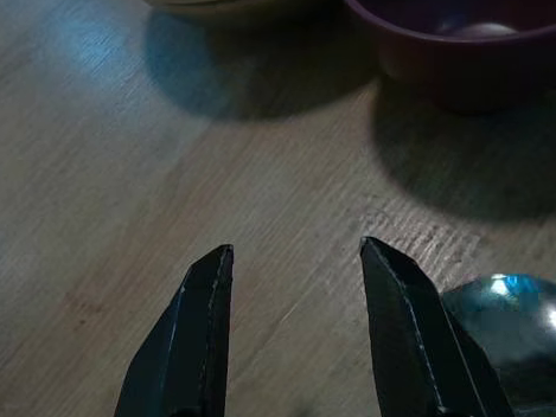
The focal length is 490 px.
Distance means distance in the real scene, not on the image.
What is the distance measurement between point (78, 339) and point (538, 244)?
178mm

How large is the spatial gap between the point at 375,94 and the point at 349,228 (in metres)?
0.063

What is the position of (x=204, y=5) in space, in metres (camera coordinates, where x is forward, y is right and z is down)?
(0.197, -0.031, -0.085)

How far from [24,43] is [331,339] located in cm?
29.1

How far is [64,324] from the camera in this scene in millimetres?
205

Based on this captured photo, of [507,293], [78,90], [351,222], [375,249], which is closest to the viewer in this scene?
[375,249]

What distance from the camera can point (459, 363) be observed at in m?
0.072

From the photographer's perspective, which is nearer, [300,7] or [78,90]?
[300,7]

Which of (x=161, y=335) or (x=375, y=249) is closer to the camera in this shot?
(x=161, y=335)

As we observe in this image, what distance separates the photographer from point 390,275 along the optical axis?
9.2 centimetres

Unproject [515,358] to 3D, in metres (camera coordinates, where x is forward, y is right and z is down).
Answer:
(0.138, 0.066, 0.042)

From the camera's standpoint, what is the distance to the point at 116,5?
11.81 inches

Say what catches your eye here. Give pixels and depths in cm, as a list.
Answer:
- spoon (528, 335): 13.9 cm

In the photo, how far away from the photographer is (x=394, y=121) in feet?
0.651

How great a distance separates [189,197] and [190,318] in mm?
140

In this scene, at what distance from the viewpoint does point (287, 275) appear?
18.3 centimetres

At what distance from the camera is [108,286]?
0.207 meters

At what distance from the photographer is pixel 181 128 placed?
23.4 cm
